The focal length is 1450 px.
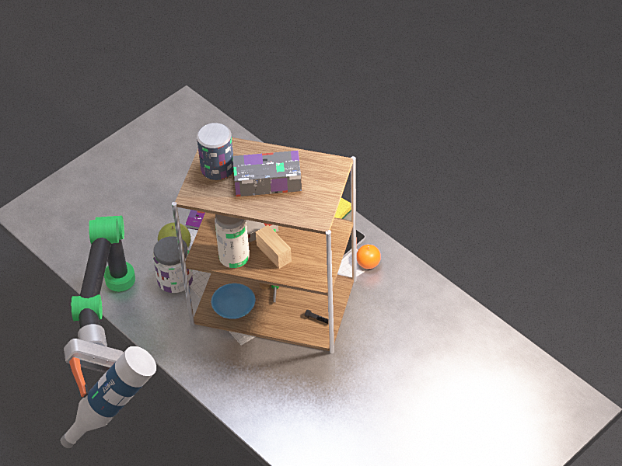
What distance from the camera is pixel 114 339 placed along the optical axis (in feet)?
13.863

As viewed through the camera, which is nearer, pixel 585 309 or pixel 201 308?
pixel 201 308

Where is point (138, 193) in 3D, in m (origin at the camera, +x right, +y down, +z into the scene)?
(-0.443, -0.101, 3.726)

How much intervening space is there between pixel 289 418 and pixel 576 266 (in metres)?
1.404

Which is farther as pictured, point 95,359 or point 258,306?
point 258,306

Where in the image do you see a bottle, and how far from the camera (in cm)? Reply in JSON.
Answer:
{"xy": [111, 393], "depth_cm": 301.7}

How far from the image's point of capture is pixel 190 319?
135.10 inches

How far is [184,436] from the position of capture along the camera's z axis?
400.2 centimetres

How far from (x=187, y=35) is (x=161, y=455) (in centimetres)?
170.1

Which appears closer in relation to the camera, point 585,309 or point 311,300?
point 311,300

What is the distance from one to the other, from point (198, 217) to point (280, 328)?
1.335 feet

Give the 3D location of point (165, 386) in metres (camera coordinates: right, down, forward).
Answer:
(-0.410, 0.434, 4.113)

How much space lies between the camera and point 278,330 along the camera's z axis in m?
3.419

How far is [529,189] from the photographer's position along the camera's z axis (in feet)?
14.939

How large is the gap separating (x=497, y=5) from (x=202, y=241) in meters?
2.168

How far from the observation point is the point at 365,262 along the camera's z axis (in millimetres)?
3508

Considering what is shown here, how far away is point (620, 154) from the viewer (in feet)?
15.219

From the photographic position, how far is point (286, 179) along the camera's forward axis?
10.171 feet
